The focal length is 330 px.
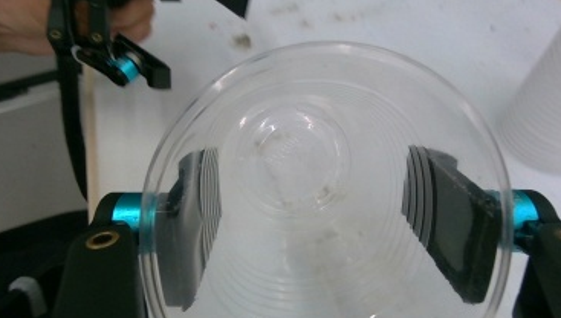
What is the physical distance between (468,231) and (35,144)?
141.4cm

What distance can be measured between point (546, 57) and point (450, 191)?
0.692 ft

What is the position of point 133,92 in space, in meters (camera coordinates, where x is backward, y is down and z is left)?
(-0.343, -0.069, 0.153)

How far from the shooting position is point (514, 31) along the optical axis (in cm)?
33.6

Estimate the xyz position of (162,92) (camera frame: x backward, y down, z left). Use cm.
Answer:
(-33.9, -6.8, 12.1)

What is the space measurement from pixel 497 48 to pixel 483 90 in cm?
6.5

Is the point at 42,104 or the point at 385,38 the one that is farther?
the point at 42,104

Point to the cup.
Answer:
(298, 149)

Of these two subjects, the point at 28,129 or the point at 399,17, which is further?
the point at 28,129

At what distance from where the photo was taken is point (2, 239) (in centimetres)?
45.3

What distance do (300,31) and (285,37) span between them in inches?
0.75

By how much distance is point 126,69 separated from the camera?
0.210 meters

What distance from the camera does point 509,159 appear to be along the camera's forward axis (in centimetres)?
25.7

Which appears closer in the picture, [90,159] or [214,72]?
[90,159]

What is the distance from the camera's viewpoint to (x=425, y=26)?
0.354m

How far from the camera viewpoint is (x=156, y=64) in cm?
21.2

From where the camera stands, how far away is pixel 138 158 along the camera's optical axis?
295 millimetres

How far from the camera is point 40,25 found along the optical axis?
24.1 centimetres
